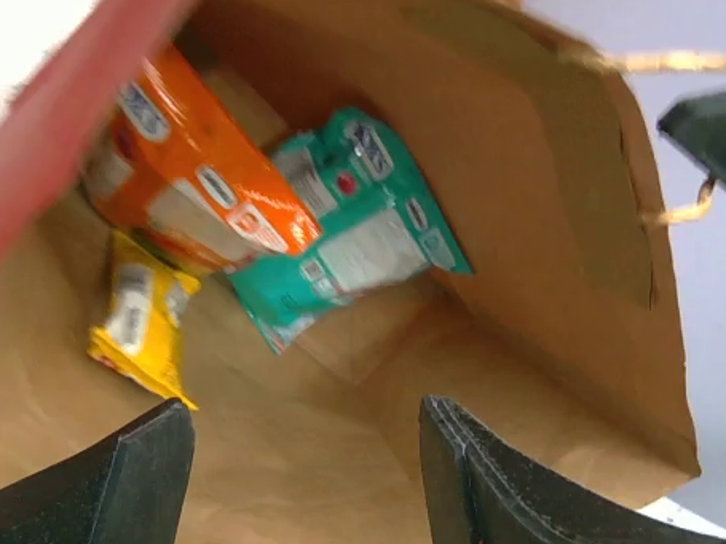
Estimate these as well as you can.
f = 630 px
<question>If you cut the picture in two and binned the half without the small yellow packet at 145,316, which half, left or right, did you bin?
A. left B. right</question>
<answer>B</answer>
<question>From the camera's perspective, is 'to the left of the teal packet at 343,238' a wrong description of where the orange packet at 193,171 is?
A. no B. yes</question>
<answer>A</answer>
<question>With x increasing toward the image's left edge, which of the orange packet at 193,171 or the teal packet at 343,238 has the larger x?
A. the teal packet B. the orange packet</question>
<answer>B</answer>
